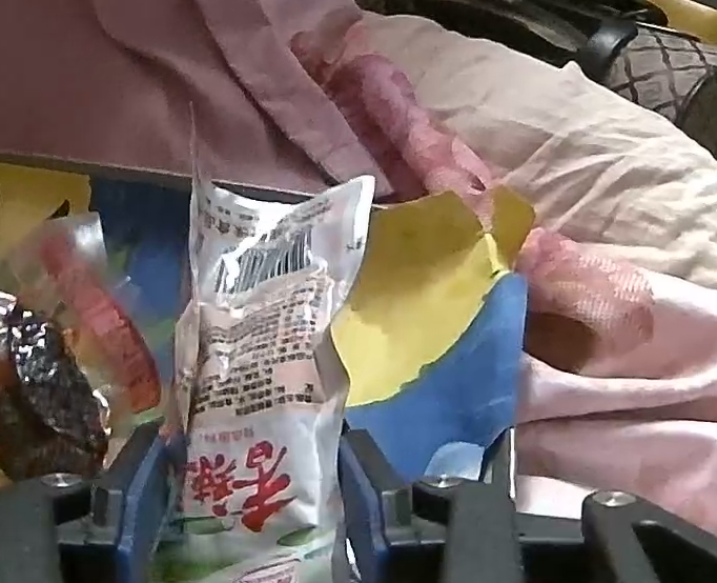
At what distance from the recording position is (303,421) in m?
0.139

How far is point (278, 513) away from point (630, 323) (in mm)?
178

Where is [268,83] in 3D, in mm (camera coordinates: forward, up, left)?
(440, 119, 50)

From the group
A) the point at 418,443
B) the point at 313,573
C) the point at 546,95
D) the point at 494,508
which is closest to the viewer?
the point at 494,508

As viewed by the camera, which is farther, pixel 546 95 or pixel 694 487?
pixel 546 95

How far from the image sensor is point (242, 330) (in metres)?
0.151

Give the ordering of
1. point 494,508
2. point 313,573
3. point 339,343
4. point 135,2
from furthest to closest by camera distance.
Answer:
point 135,2
point 339,343
point 313,573
point 494,508

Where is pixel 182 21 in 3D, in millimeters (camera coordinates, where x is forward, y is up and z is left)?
(450, 164, 104)

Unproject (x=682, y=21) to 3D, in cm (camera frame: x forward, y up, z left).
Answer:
(51.9, 19.2, -24.2)

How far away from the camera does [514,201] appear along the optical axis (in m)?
0.292

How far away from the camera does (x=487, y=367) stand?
251 mm

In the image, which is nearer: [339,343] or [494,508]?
[494,508]

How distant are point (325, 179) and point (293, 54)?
0.093m

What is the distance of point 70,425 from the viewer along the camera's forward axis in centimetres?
17.6

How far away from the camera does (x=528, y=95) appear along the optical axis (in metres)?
0.391

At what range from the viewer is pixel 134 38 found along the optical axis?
446 millimetres

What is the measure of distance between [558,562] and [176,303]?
23.5 cm

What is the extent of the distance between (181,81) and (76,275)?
9.47 inches

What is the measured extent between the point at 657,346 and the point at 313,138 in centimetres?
22.4

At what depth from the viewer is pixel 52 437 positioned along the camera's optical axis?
17.2 centimetres

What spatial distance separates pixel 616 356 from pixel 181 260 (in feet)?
0.583

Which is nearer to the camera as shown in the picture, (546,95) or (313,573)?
(313,573)

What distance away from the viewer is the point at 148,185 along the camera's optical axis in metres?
0.331
